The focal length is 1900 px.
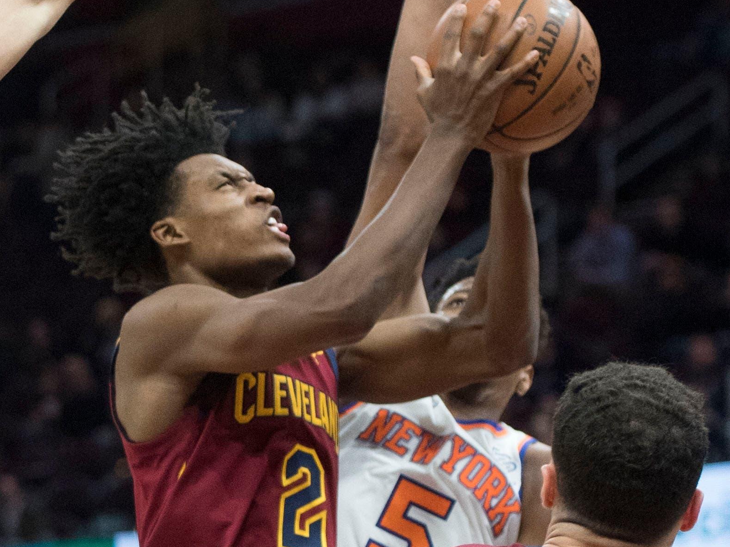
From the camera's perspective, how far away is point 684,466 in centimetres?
257

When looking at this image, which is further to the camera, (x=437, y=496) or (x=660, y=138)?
(x=660, y=138)

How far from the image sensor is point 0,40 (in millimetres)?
3637

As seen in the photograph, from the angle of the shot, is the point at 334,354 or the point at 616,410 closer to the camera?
the point at 616,410

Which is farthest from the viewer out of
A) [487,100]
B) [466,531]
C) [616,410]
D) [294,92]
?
[294,92]

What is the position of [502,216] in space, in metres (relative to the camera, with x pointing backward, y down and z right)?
(-3.83, -0.11, 0.27)

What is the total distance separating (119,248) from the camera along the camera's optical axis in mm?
3958

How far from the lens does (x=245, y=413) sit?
12.0 feet

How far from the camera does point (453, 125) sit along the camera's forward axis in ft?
11.4

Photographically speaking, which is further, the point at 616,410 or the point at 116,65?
the point at 116,65

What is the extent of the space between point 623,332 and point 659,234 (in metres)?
1.29

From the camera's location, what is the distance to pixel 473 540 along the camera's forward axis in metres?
4.39

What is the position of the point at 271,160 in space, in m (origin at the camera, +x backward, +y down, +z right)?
(-16.83, -1.01, -0.83)

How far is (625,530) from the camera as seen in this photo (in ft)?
8.48

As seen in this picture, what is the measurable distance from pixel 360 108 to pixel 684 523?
47.8 feet

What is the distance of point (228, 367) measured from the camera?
11.6ft

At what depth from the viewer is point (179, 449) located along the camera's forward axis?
3.63 m

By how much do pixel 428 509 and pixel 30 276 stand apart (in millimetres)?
13000

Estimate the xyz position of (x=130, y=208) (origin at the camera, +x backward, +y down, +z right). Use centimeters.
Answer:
(-392, -14, -49)

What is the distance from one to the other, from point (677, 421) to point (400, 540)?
1.83 m

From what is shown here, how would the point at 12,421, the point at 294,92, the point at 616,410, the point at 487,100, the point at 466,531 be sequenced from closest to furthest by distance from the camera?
1. the point at 616,410
2. the point at 487,100
3. the point at 466,531
4. the point at 12,421
5. the point at 294,92

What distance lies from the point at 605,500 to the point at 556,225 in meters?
11.9

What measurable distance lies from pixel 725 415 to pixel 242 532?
23.0ft
